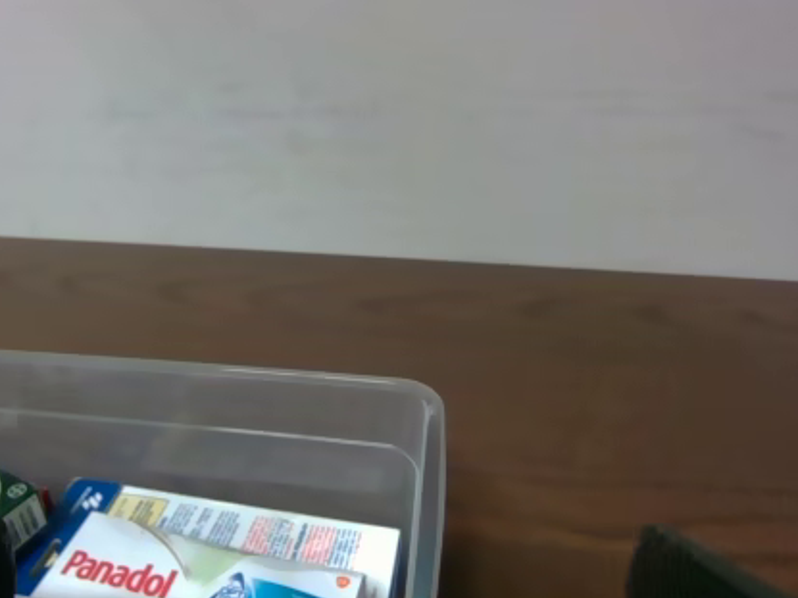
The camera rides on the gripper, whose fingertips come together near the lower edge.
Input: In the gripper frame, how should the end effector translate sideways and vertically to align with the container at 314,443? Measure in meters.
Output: left: 0.003 meters, down: 0.089 meters
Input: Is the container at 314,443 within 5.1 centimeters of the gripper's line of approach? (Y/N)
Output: N
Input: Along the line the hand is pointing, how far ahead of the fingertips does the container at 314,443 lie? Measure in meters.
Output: around 0.170 meters
